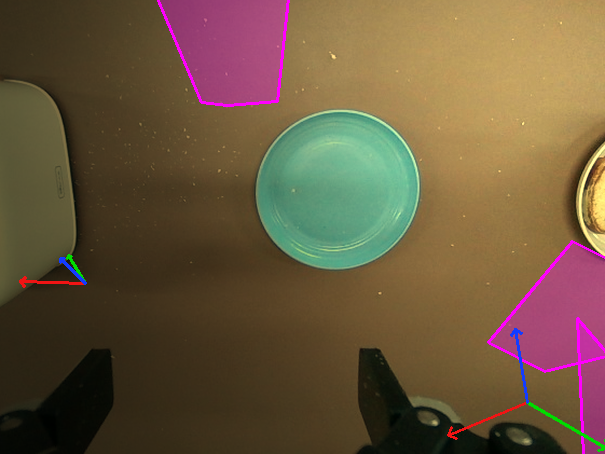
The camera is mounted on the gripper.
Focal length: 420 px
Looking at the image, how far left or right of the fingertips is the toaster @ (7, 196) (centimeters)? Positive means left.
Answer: 22.6
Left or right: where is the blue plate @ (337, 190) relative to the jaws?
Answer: right
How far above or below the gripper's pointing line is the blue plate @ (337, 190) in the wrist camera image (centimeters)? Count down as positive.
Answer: -4.2
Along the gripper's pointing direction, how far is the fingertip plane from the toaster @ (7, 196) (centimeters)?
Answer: 22.2
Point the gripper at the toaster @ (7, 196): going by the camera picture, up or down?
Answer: up
